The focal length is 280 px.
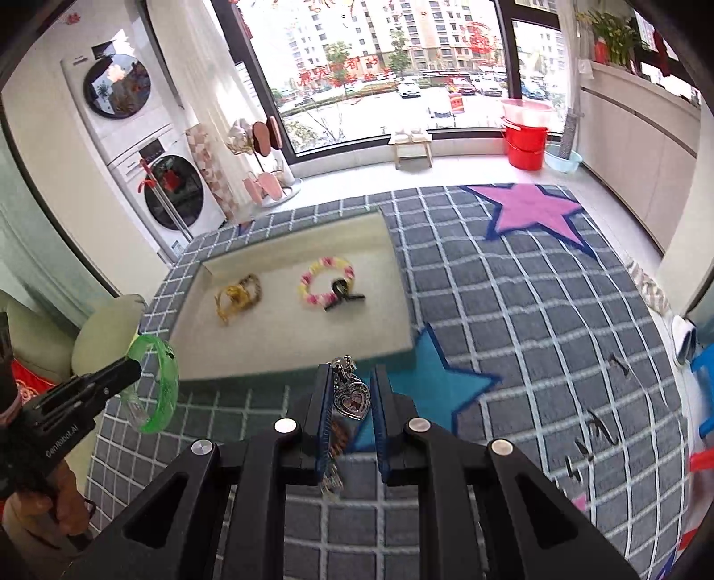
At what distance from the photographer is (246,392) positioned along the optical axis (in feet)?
0.835

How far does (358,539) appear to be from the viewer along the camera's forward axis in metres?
0.147

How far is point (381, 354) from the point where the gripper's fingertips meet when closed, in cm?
8.1

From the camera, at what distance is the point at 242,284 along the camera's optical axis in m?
0.355

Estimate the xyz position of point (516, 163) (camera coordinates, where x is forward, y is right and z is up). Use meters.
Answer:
(1.375, 1.092, 0.926)

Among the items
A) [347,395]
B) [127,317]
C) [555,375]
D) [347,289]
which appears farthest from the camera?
[127,317]

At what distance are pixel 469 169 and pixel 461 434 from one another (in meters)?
1.751

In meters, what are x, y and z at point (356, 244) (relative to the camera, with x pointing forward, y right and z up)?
(0.350, 0.009, 0.077)

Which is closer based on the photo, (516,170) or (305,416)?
(305,416)

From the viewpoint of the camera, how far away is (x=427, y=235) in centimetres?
33.2

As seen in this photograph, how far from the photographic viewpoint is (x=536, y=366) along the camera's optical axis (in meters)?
0.193

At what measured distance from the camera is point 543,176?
1278 mm

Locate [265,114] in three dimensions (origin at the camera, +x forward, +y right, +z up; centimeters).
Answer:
(158.5, -61.4, 139.0)

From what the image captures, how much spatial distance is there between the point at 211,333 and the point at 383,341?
22.0 cm

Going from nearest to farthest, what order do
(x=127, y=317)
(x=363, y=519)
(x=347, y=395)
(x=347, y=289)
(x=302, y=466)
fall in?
(x=302, y=466)
(x=347, y=395)
(x=363, y=519)
(x=347, y=289)
(x=127, y=317)

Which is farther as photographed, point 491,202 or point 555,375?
point 491,202

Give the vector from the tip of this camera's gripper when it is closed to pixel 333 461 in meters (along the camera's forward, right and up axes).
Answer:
(0.065, -0.014, -0.089)

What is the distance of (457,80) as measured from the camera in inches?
50.43

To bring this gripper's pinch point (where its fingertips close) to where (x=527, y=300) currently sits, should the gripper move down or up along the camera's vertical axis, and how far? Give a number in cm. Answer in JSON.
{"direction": "up", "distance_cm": 4.0}

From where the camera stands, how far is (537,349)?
20.2 centimetres

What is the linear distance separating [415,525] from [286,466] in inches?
6.13

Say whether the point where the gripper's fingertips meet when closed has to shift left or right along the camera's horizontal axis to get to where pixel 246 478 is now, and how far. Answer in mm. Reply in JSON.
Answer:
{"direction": "left", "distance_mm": 26}

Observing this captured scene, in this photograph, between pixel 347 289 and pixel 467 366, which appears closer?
pixel 467 366

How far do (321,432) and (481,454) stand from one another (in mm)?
46

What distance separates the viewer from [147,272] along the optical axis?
92.8 cm

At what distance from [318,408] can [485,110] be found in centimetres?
215.1

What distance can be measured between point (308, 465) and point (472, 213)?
37.4 centimetres
